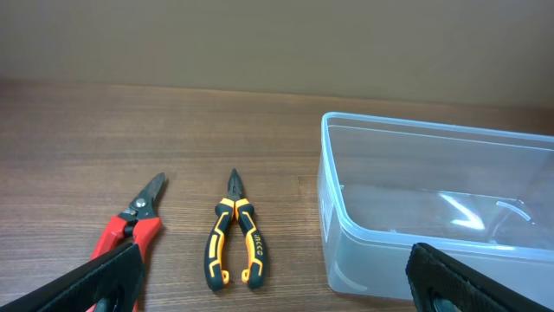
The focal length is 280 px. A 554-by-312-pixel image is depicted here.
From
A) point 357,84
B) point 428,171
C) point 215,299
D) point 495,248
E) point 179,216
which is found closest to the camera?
point 495,248

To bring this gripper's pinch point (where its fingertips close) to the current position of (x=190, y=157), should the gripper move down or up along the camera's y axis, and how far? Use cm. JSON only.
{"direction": "up", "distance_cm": 3.3}

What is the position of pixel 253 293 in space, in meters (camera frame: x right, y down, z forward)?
(-0.022, 0.121, 0.249)

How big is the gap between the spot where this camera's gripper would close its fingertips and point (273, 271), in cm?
18.9

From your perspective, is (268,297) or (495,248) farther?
(268,297)

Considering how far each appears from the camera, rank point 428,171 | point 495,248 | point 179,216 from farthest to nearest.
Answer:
point 428,171, point 179,216, point 495,248

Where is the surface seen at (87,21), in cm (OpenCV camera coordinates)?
(-34.8, -24.8, 50.9)

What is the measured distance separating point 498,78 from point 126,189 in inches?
31.18

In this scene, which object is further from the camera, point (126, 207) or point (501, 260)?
point (126, 207)

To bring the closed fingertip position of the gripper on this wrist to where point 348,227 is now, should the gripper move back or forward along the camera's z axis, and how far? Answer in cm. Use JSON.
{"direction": "forward", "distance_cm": 10.0}

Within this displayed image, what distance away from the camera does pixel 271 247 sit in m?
0.291

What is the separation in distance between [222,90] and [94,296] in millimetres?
565

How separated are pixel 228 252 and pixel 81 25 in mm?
515

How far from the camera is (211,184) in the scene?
35.9 cm

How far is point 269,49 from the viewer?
56.7cm

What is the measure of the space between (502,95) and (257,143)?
635mm

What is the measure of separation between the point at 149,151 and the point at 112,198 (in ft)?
0.321

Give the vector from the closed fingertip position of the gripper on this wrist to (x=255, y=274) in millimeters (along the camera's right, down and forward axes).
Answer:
(-18, 69, 149)

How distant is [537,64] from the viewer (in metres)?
0.635

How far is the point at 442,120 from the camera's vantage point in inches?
23.27

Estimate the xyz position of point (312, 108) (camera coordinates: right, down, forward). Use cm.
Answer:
(6.9, -9.7, 57.0)

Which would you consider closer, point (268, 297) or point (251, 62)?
point (268, 297)

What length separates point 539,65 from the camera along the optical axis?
2.091ft

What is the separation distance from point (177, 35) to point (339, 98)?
36.0 cm

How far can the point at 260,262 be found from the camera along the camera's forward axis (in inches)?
9.95

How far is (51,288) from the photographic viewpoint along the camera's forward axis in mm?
63

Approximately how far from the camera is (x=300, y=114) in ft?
1.782
